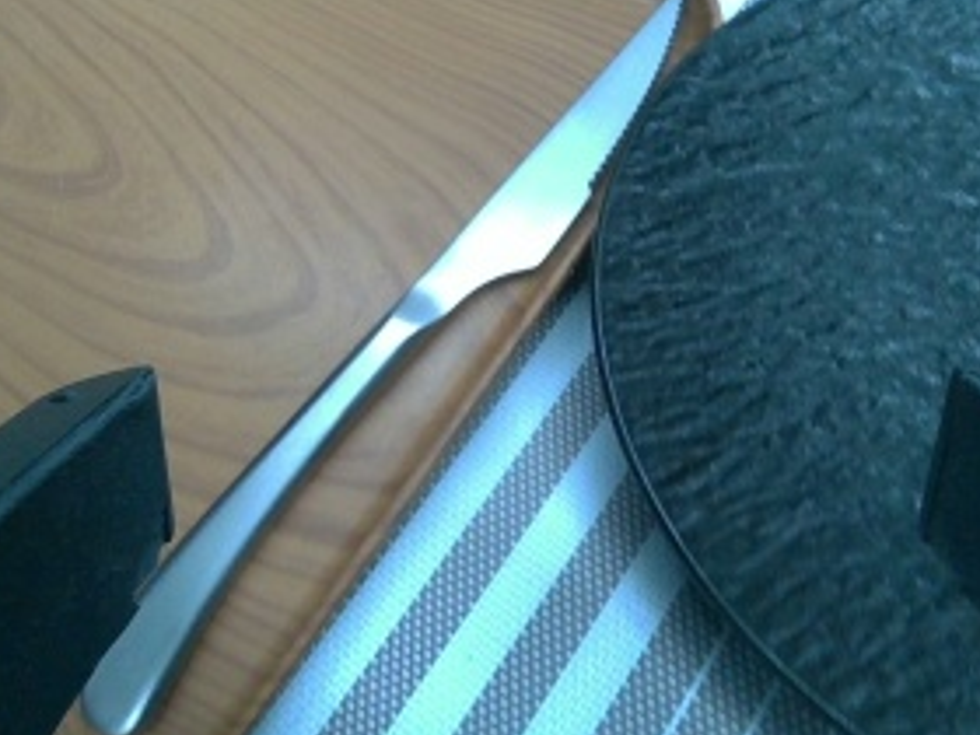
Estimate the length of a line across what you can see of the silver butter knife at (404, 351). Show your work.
Real span ≈ 21.5 cm
Opposite edges: (89, 716), (671, 44)
Span in pixels = sqrt((671 - 89)^2 + (716 - 44)^2) = 889 px
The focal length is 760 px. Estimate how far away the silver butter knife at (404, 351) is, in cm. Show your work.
Distance = focal length * real span / span in pixels = 760 * 21.5 / 889 = 18.4 cm
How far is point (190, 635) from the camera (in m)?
0.162
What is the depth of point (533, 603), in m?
0.164
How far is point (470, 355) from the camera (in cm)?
18.5
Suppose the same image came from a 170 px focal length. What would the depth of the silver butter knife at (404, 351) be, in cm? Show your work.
Distance = focal length * real span / span in pixels = 170 * 21.5 / 889 = 4.1 cm
